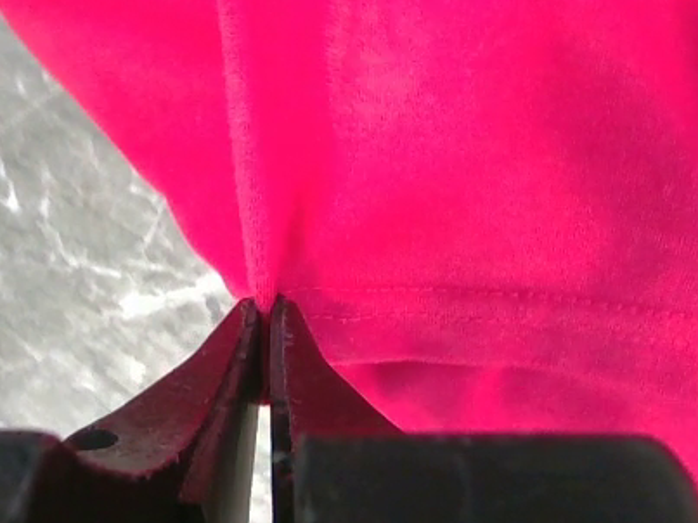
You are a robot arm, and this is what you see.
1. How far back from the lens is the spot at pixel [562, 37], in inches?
5.2
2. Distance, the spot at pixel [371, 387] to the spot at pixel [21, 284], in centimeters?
11.7
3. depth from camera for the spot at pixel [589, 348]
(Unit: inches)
6.1
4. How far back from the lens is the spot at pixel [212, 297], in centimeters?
18.9
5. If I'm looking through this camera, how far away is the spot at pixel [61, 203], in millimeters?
190
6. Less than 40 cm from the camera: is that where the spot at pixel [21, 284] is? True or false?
True.
